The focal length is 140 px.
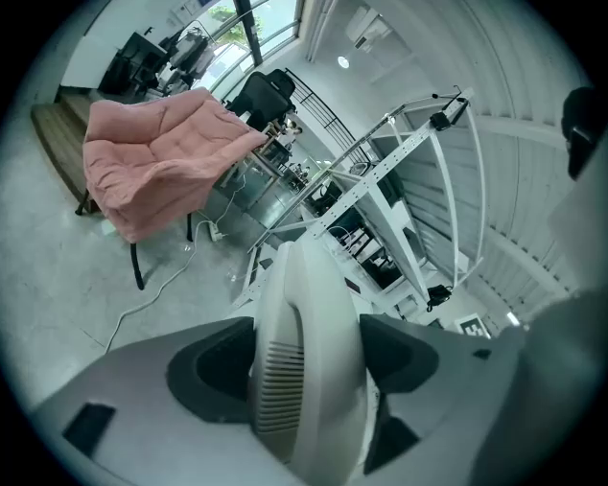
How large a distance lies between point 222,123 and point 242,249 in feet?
3.24

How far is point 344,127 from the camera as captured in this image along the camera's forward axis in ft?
17.32

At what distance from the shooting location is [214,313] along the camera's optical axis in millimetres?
719

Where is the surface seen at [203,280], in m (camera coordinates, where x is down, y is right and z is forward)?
(0.239, -0.639, 0.798)

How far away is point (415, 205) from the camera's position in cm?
113.4

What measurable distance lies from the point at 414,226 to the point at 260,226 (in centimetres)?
170.0

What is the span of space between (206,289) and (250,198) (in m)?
1.01

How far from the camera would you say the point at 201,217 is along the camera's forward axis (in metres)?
1.08

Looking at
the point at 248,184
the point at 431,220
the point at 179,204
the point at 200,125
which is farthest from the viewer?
the point at 248,184

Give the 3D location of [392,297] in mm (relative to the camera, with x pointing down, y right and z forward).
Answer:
(794, 1284, 1819)

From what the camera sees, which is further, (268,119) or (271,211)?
(271,211)

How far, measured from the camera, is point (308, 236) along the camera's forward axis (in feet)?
2.08

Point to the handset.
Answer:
[307, 324]

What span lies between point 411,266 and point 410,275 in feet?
1.29

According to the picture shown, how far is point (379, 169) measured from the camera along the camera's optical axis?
1.694 feet

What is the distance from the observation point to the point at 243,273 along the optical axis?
1.08 metres

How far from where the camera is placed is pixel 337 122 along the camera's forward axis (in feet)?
16.85

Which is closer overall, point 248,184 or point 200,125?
point 200,125
